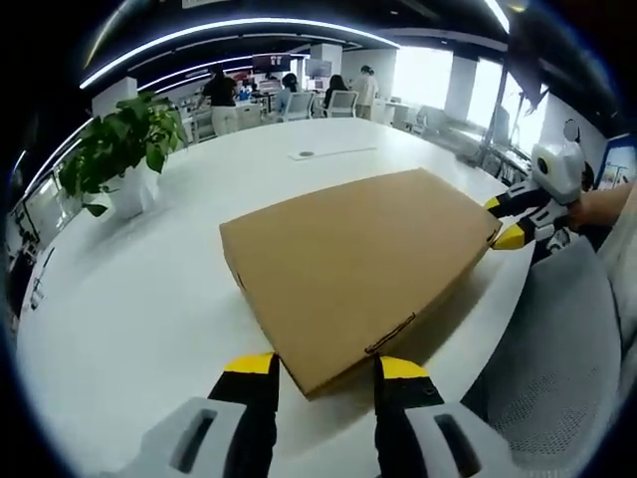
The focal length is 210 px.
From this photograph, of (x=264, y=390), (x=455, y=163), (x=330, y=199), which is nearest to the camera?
(x=264, y=390)

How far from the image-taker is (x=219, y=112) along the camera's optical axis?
1.846 meters

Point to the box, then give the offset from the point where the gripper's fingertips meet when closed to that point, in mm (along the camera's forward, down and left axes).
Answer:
[353, 269], offset (15, -44, -20)

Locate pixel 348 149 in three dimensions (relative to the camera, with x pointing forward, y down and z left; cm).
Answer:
(58.6, -34.1, -6.4)

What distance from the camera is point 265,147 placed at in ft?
1.961

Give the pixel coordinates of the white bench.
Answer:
(129, 299)

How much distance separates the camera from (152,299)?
212 mm

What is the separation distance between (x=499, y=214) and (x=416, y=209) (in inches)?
6.23

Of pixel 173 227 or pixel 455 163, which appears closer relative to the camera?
pixel 173 227

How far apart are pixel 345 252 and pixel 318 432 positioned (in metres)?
0.157

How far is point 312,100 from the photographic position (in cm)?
217.2

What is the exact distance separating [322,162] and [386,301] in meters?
0.470

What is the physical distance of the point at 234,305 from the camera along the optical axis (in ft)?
0.725

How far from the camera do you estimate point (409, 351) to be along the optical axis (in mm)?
192

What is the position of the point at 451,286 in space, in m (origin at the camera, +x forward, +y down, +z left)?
(0.141, 0.020, -0.095)

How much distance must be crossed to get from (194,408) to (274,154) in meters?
0.624

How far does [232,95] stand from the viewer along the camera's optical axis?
176.6 cm

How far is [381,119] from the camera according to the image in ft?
11.268

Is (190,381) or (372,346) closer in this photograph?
(372,346)
